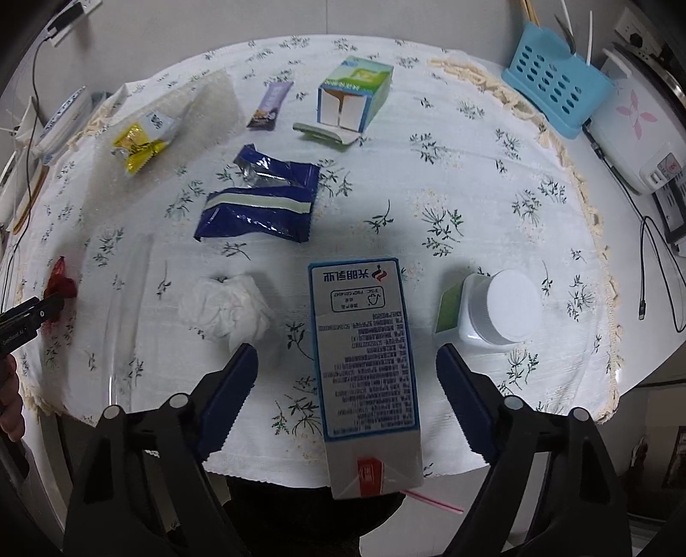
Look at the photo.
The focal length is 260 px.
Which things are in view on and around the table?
There is a tall carton, a white-capped bottle, a crumpled tissue, a dark blue packet, a small green and white box, a yellow wrapper and a blue basket.
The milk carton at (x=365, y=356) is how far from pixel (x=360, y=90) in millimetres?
I'd say 203 millimeters.
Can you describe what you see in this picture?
A table with a floral white cloth holds a carton, a white-capped bottle, a crumpled white tissue and several wrappers, with black robot gripper parts in the foreground.
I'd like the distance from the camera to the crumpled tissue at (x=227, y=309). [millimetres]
About 151 millimeters from the camera.
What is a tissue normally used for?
It is normally used for wiping hands, faces or small spills.
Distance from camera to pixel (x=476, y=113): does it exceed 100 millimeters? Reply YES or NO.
YES.
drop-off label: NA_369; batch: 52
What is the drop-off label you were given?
NA_369
